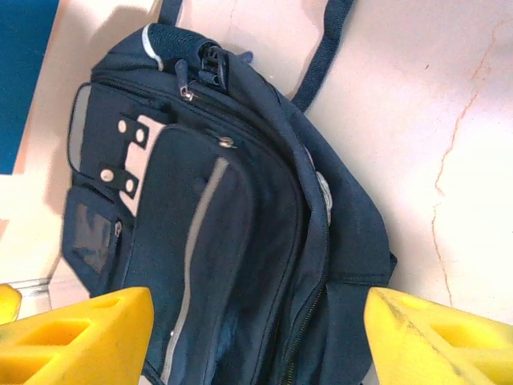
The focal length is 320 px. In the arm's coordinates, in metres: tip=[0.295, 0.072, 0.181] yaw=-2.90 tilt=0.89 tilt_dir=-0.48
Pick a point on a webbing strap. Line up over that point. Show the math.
Webbing strap: pixel (325, 48)
Going straight down, the gripper lands at: (423, 255)
Offset right in the image: about -0.073 m
Offset up in the image: about 0.176 m
Image right, in the arm's axes = (cos(yaw), sin(yaw)) = (cos(-2.90), sin(-2.90)) = (-0.971, -0.239)
Image up, in the arm's axes = (-sin(yaw), cos(yaw)) = (0.239, -0.971)
Move = offset right * image right + offset up * image up = -0.073 * (-0.971, -0.239) + 0.176 * (0.239, -0.971) = (0.113, -0.153) m
New position = tip + move = (0.295, 0.072) + (0.113, -0.153) = (0.408, -0.081) m
Distance to move = sqrt(0.113^2 + (-0.153)^2) = 0.190 m
Lined up before moving (within 0.02 m)? 0.190 >= 0.02, so no
